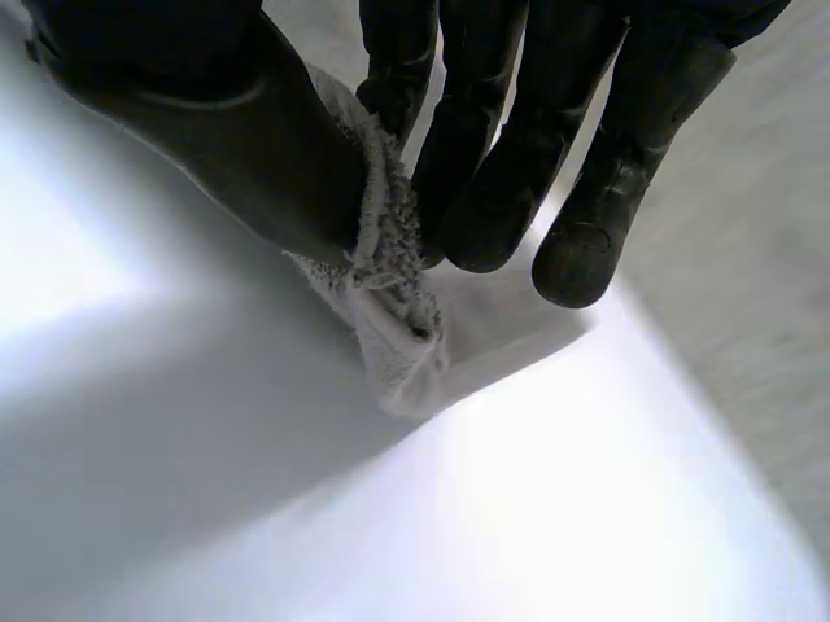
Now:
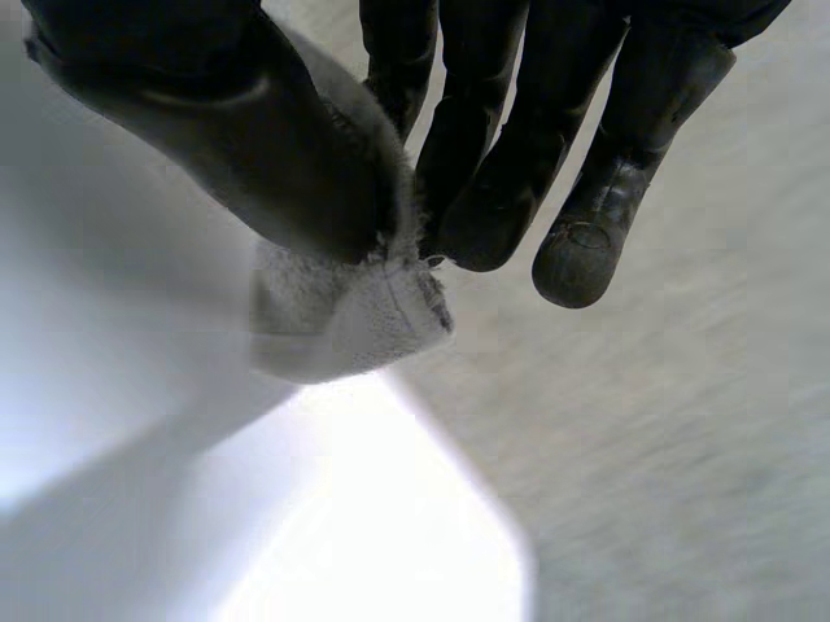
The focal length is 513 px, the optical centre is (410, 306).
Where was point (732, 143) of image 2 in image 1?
out of view
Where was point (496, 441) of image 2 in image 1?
[801, 437]
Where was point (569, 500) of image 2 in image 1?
out of view
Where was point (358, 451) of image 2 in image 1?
[661, 419]
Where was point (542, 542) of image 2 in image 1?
out of view
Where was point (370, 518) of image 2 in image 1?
[685, 496]
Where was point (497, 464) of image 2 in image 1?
[798, 465]
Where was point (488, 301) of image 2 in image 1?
[820, 267]
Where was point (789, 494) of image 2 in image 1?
out of view
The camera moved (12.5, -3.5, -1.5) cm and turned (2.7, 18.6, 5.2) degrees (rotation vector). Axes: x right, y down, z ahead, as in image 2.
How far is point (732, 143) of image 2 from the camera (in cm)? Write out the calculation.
In image 1: out of view, so can't triangulate
Estimated depth ≈ 51.1 cm
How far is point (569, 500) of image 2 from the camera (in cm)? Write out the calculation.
In image 1: out of view, so can't triangulate
Estimated depth ≈ 63.3 cm
